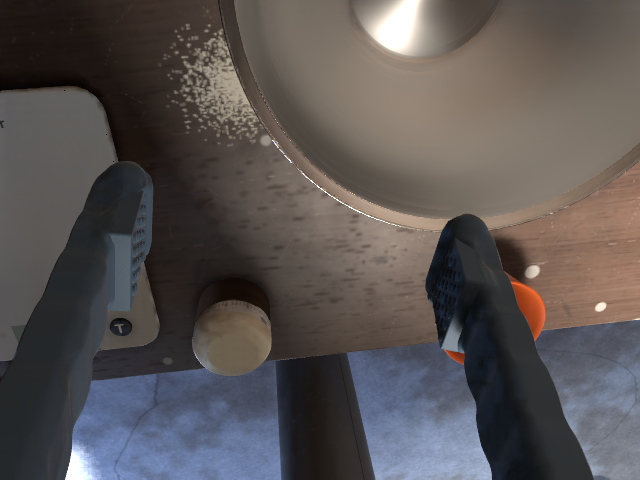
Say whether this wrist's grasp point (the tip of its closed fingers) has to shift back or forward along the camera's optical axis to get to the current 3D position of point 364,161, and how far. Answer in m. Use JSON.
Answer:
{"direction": "forward", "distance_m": 0.146}

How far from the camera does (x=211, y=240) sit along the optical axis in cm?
42.4

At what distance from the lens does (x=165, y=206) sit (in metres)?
0.406

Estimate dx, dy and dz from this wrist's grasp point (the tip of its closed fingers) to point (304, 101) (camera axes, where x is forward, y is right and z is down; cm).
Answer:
(13.6, -0.2, -8.1)

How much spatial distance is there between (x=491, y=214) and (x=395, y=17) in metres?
0.155

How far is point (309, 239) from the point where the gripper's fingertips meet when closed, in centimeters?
25.7

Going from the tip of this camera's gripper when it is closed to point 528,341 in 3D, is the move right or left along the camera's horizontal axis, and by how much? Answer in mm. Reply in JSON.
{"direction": "right", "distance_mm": 58}

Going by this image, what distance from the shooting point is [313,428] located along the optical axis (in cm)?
83.6

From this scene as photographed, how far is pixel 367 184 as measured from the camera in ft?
0.992

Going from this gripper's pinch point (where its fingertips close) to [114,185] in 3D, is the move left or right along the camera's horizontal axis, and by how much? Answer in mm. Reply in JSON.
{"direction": "left", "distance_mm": 52}

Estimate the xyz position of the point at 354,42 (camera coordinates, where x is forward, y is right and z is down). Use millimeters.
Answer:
(353, 23, -134)

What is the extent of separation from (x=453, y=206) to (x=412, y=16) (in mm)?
142

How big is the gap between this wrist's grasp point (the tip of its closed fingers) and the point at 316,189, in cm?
23.9

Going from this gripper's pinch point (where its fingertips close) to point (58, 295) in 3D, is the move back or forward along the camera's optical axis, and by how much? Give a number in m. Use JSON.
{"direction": "back", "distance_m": 0.066}

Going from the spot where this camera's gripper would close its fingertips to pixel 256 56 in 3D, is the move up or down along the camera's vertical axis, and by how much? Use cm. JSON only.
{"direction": "up", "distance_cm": 9.0}

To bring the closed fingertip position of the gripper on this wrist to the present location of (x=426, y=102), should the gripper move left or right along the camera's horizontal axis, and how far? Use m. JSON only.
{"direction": "right", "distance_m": 0.082}

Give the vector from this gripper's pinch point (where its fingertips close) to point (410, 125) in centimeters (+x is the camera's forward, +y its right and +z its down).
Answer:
(18.0, 7.0, -7.6)

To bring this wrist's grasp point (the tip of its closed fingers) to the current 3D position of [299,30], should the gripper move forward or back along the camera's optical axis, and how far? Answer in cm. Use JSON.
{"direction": "forward", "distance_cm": 14.3}

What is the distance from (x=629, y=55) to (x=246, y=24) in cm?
22.7

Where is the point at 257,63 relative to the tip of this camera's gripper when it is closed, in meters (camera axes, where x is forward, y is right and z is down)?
(0.084, -0.024, -0.086)
